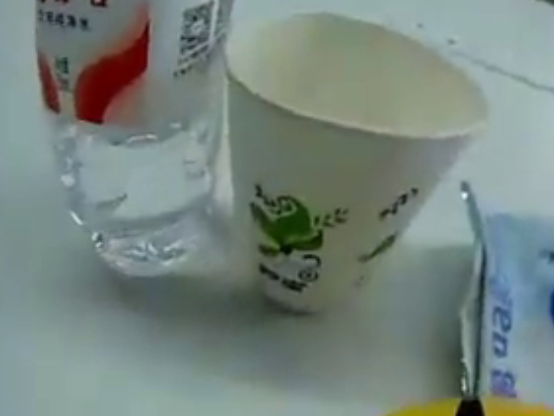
- the spot at (196, 217) z distance from camera: 5.7 in
- the spot at (454, 176) depth estimate: 8.2 in
- the spot at (460, 215) distance from viewpoint: 7.3 in
- the spot at (355, 397) depth (from camera): 4.8 in
- the spot at (409, 156) vs the spot at (324, 249) farther: The spot at (324, 249)
- the spot at (379, 359) z-depth: 5.2 in
